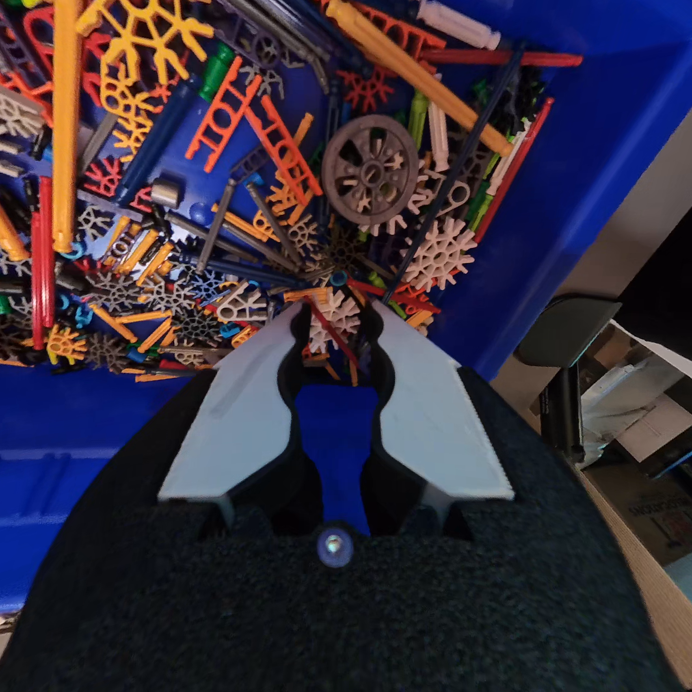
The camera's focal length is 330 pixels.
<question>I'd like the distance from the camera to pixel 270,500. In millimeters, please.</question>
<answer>~70 mm.</answer>
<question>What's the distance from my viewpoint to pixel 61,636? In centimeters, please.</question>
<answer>~4.6 cm.</answer>
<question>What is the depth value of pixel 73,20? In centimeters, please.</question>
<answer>~8.8 cm.</answer>
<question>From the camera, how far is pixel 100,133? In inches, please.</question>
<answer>~4.3 in.</answer>
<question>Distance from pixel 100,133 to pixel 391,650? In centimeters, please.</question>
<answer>~15.9 cm.</answer>
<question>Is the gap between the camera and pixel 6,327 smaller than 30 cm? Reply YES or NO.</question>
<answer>YES.</answer>
